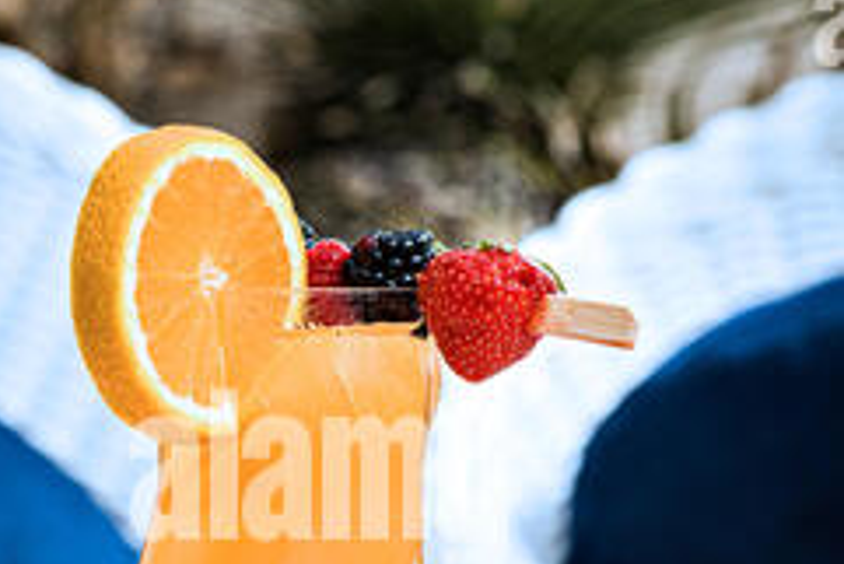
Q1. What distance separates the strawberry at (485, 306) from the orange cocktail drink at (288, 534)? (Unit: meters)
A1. 0.072m

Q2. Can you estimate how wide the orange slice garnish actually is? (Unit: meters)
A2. 0.073m

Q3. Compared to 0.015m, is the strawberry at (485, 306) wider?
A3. yes

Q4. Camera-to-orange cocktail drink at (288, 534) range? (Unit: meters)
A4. 0.640m

